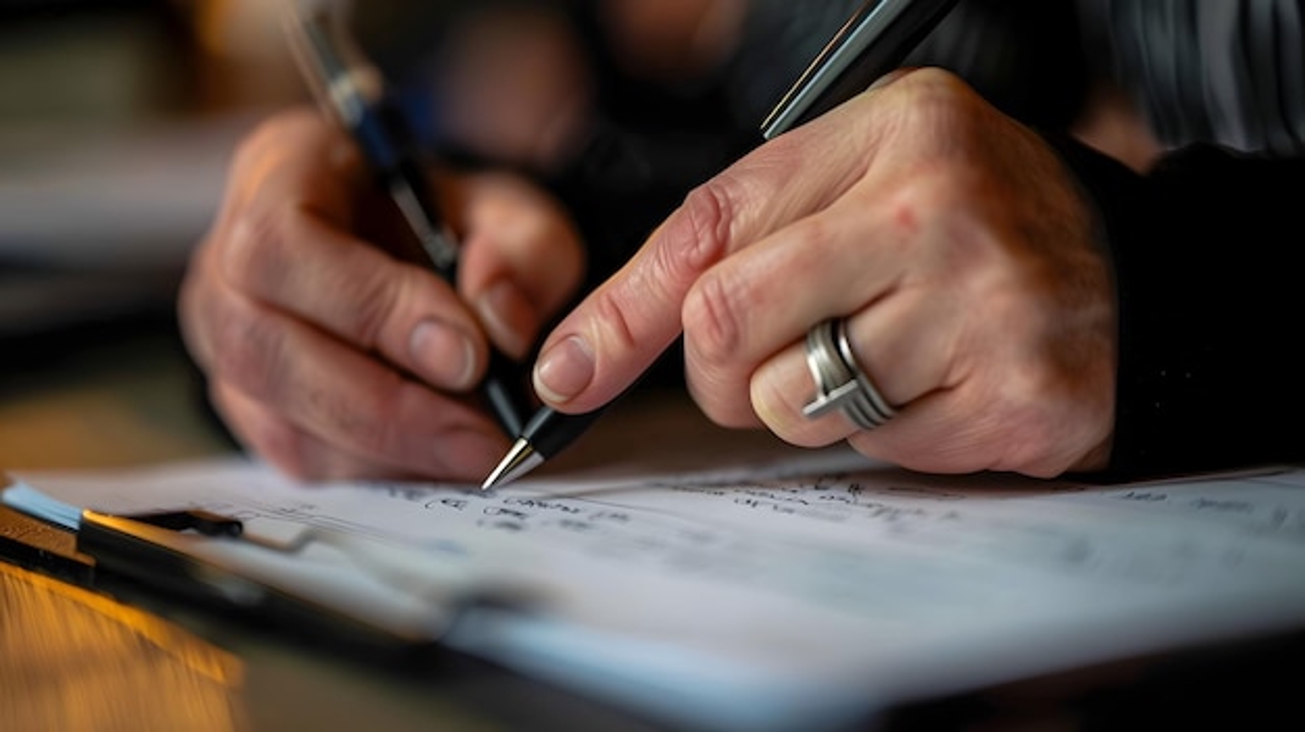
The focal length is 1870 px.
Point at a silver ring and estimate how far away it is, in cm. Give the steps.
Pixel: (843, 378)
Edges: (814, 328), (870, 428)
Apparent span = √((870 − 814)² + (428 − 328)²) = 115 px
Physical span ≈ 2.0 cm
Distance from the camera = focal length × physical span ÷ apparent span = 1870 × 2.0 ÷ 115 = 32.5 cm
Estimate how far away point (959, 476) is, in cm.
35.6
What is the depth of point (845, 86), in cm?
33.7
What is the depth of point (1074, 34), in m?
0.485
